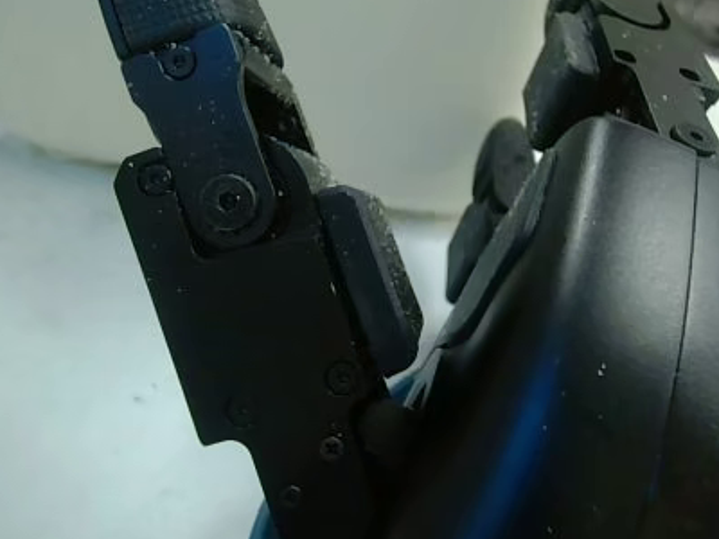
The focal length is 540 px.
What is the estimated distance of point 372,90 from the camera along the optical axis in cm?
18.9

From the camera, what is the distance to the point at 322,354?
7.2 cm

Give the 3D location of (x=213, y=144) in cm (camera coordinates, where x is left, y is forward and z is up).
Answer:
(1.9, 7.1, 1.6)

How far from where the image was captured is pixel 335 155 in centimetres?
21.0

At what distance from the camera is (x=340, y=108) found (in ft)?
0.644

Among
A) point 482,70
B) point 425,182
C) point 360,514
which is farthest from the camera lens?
point 425,182

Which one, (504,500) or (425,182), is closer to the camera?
(504,500)

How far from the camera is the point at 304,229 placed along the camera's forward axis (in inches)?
2.83

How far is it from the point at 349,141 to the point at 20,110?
0.438 ft

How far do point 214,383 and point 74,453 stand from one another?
9.6 centimetres

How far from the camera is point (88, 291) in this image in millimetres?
190

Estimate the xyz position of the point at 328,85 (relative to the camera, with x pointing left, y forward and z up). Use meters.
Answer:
(0.011, 0.191, 0.066)

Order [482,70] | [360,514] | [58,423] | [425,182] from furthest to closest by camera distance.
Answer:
[425,182] → [482,70] → [58,423] → [360,514]

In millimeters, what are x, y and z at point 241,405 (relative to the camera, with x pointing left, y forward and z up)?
(16, 75, -18)

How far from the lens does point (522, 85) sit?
0.619 feet

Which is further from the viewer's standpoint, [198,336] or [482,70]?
[482,70]

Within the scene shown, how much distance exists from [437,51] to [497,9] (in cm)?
2.3

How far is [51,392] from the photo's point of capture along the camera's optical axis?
0.161 m

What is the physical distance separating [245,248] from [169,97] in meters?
0.022

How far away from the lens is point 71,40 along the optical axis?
20.1 cm

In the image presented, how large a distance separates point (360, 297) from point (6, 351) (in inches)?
5.63

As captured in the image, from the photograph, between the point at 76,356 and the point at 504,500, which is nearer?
the point at 504,500
